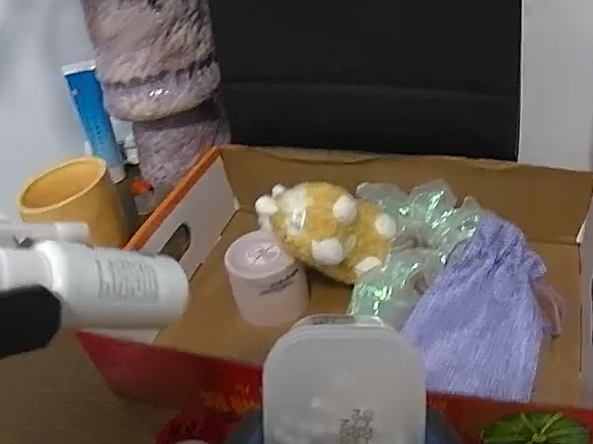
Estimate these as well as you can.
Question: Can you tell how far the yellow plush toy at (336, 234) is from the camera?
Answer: The yellow plush toy at (336, 234) appears at a camera distance of 372 mm.

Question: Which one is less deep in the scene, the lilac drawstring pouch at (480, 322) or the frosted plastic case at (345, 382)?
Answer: Of the lilac drawstring pouch at (480, 322) and the frosted plastic case at (345, 382), the camera is closer to the frosted plastic case.

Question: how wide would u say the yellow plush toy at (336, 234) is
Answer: The estimated width of the yellow plush toy at (336, 234) is 55 mm.

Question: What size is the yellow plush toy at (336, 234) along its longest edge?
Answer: End to end, the yellow plush toy at (336, 234) spans about 95 mm.

